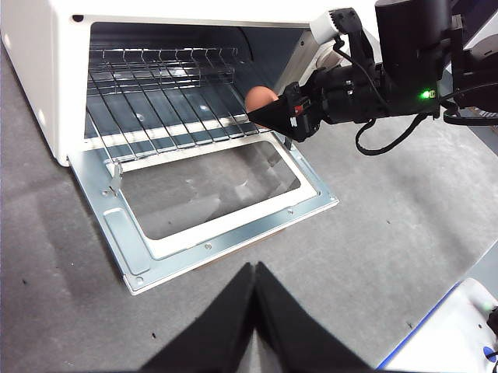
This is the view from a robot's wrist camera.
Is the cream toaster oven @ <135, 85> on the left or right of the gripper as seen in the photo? left
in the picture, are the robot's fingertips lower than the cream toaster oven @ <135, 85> yes
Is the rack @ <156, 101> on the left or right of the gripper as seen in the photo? left
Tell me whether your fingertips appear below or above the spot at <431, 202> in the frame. below
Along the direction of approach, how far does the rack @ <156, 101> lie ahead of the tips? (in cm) 39.4
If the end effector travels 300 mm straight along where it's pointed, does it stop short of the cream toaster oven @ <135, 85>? yes
